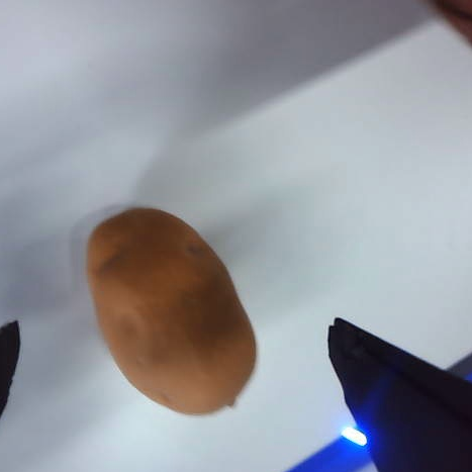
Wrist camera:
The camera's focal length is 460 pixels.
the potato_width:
5.6 centimetres
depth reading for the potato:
16.5 centimetres
